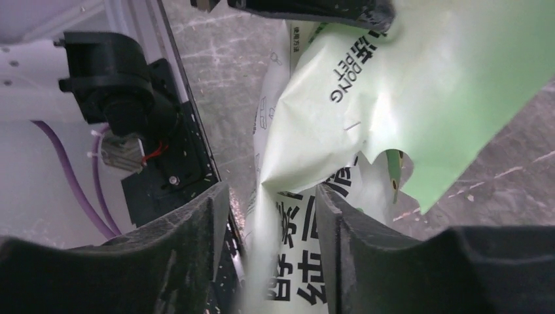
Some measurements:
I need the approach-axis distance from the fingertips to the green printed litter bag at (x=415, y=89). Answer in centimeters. around 4.6cm
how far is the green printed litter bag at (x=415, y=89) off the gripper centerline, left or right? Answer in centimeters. right by 7.9cm
